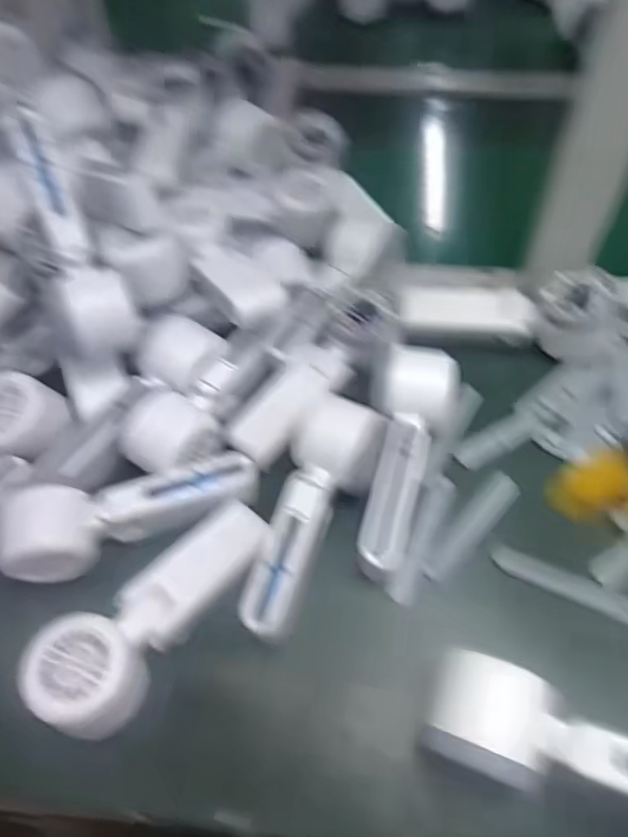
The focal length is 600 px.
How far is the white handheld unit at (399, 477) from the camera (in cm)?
41.8
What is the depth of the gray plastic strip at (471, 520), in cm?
40.9
